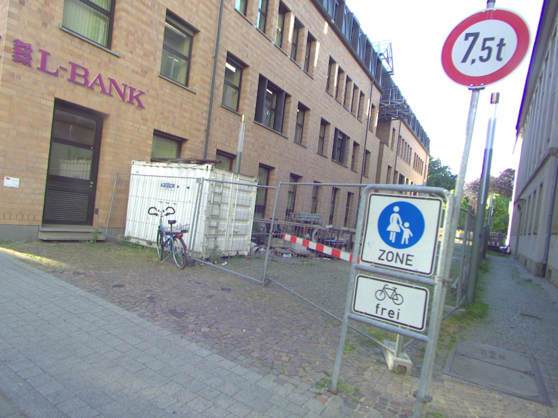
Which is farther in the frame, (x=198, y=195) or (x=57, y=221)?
(x=57, y=221)

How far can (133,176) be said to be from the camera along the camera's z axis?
977cm

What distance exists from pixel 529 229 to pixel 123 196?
67.3 ft

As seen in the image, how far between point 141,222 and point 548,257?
50.9 ft

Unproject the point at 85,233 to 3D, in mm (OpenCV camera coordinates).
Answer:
(-5392, 656, 9370)

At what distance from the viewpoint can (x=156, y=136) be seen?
11.5m

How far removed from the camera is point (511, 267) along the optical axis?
1921 centimetres

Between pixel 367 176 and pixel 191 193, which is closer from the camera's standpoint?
pixel 191 193

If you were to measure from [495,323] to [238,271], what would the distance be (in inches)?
205

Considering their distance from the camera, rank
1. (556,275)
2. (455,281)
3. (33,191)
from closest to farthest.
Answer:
(455,281) < (33,191) < (556,275)

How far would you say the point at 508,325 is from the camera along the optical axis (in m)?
6.50

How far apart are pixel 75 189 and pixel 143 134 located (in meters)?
2.60

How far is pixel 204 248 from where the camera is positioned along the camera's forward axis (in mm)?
8579

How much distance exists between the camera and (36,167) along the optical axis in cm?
824

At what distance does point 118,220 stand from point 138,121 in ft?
9.77

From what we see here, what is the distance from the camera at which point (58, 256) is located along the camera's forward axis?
7184 millimetres

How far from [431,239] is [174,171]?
25.0 feet

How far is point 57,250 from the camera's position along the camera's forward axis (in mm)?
7800

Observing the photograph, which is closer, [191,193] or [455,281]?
[455,281]

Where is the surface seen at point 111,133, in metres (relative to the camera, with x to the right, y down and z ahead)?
(-4.85, -2.10, 9.80)

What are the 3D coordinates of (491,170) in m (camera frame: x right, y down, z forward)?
(4.69, -0.81, 7.84)

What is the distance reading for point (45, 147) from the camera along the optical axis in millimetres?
8361

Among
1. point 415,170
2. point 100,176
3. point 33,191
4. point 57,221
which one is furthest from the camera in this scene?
point 415,170
